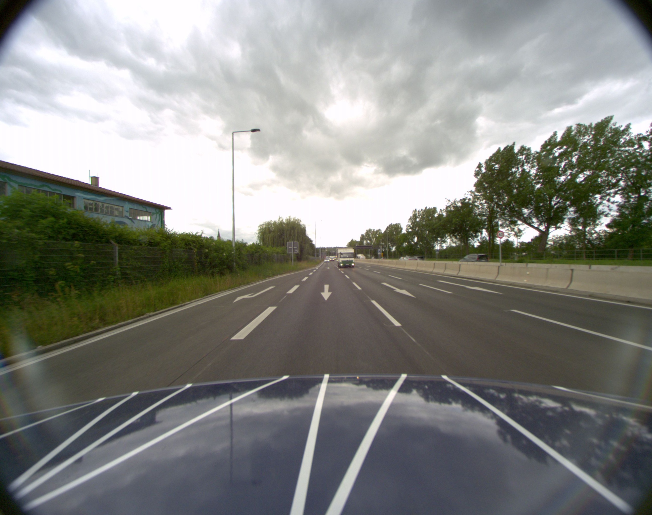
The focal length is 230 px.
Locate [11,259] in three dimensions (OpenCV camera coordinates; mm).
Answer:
(-7918, -11, 5740)

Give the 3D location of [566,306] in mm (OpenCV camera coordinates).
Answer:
(7044, 1362, 6749)

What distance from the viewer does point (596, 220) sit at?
2837 cm

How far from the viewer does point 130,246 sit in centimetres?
971

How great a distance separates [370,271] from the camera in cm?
2402

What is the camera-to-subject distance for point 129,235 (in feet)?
30.7

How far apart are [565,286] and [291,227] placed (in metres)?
47.3

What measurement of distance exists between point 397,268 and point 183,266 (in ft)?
71.4

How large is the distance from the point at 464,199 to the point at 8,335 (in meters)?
49.4

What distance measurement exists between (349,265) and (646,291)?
30038mm

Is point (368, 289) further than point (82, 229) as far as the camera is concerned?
Yes

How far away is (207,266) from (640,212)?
41873 mm

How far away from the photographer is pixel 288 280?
18.1 metres

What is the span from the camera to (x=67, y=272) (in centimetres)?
668

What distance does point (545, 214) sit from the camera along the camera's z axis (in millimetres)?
33857

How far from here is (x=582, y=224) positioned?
96.6 feet

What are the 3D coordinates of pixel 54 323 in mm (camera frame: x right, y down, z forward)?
(-6096, 1411, 5125)

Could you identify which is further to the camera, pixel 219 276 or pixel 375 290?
pixel 219 276

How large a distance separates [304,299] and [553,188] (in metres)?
39.1

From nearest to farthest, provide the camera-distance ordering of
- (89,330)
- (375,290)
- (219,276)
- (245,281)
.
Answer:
(89,330) → (375,290) → (219,276) → (245,281)

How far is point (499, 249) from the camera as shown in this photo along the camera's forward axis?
160 ft

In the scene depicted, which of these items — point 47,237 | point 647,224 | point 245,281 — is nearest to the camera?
point 47,237

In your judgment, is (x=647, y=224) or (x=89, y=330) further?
(x=647, y=224)
